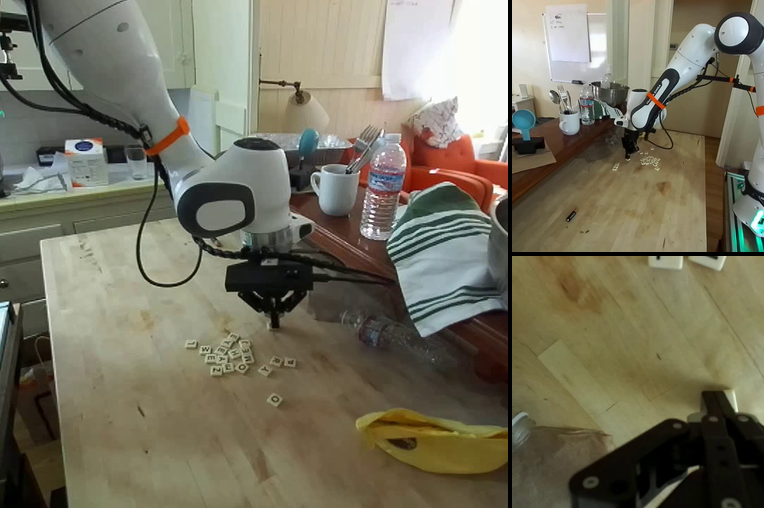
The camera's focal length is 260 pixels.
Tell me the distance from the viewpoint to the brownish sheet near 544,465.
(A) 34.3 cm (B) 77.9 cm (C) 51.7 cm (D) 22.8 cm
(D)
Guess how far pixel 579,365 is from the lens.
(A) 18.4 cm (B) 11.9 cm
(A)
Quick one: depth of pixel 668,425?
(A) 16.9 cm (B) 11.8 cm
(B)
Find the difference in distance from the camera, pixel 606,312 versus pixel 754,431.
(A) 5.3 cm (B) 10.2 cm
(A)
